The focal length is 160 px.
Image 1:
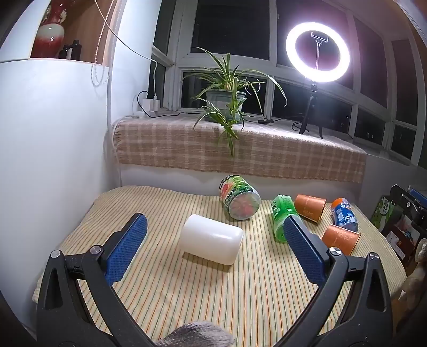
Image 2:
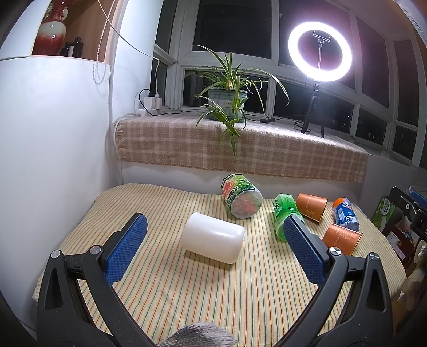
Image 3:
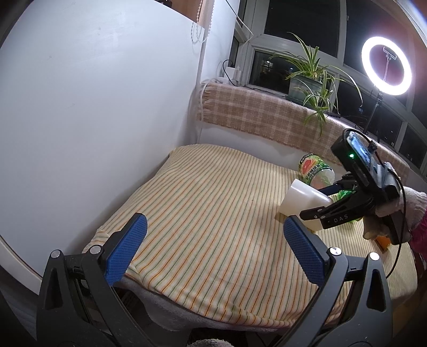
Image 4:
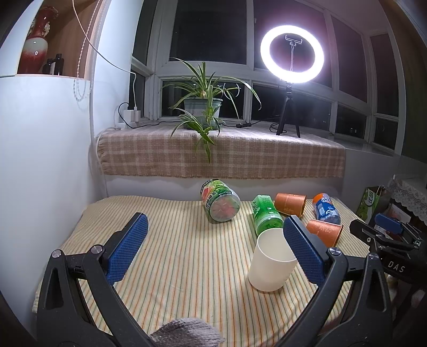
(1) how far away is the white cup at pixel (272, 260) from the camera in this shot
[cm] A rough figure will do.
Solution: 18cm.
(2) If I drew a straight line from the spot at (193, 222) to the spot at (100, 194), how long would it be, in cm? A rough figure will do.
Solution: 39cm.
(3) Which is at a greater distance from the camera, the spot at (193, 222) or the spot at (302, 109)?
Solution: The spot at (302, 109).
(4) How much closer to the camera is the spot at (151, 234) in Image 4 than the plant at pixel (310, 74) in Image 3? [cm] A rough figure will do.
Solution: 12cm.
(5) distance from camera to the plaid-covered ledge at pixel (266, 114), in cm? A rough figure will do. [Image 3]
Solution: 47cm.
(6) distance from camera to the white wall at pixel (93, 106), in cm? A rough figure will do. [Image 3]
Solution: 20cm.
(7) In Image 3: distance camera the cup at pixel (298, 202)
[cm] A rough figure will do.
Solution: 27cm.
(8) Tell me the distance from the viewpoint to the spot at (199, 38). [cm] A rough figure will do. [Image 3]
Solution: 40cm.
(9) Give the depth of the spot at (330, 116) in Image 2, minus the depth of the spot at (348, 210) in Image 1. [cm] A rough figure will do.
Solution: 81cm.
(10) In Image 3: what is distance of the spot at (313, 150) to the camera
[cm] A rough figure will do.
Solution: 47cm.
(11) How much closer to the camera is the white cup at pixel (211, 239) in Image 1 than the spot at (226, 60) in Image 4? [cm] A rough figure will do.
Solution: 81cm.
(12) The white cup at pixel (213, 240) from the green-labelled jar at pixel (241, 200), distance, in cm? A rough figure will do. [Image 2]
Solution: 14cm.
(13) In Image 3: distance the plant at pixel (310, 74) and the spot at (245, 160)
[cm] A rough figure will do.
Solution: 42cm.
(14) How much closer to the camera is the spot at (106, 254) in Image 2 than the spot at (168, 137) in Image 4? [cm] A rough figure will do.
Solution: 41cm.
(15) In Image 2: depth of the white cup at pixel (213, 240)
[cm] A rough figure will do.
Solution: 24cm.
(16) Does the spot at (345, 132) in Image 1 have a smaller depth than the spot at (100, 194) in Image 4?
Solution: No.
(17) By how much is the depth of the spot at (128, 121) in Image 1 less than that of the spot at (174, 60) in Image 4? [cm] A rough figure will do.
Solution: 55cm.
